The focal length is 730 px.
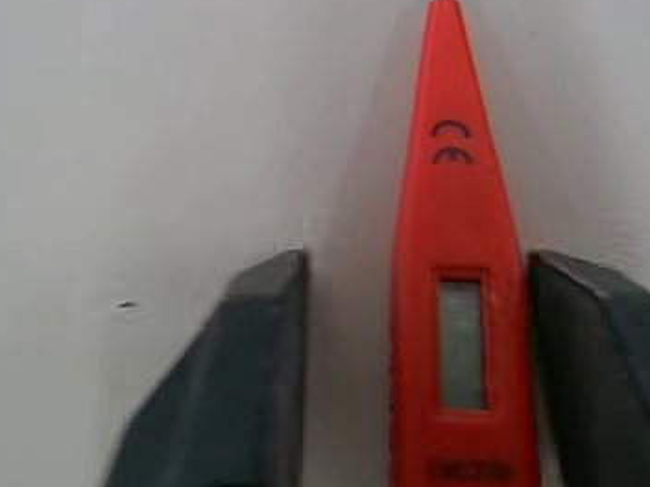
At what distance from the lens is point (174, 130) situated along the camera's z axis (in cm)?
11.4

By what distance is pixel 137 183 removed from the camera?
0.368 ft

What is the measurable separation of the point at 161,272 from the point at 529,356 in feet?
0.17

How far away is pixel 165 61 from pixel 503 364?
0.236 feet

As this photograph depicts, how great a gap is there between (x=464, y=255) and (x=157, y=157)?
49 mm

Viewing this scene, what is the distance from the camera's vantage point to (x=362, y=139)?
0.11 m

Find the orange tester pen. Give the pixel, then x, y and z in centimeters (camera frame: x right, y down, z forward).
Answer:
(458,351), at (1.6, 1.3, 8.9)

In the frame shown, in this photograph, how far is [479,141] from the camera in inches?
3.98

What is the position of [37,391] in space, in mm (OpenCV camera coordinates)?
(-40, 21, 102)

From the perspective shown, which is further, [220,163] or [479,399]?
[220,163]

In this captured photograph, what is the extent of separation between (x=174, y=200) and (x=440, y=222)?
0.04 metres

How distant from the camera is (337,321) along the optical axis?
0.328ft

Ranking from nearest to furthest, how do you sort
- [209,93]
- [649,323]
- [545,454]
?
[649,323] < [545,454] < [209,93]

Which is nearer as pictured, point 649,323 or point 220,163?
point 649,323

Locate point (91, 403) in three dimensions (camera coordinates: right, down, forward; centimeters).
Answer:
(-3.2, 2.2, 10.1)

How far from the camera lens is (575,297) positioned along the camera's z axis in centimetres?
8.4

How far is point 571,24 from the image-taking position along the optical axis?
0.12 m

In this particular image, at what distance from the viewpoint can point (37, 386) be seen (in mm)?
103
